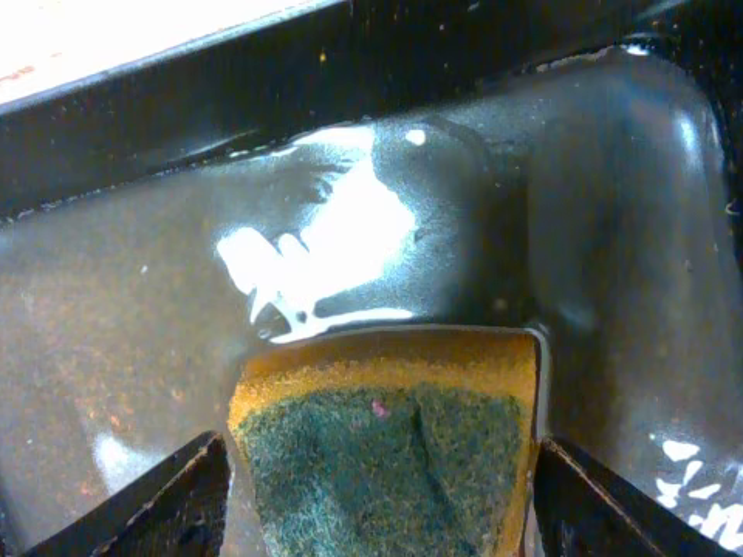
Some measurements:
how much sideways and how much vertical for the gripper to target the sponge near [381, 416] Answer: right: 0.1 cm and up: 1.4 cm
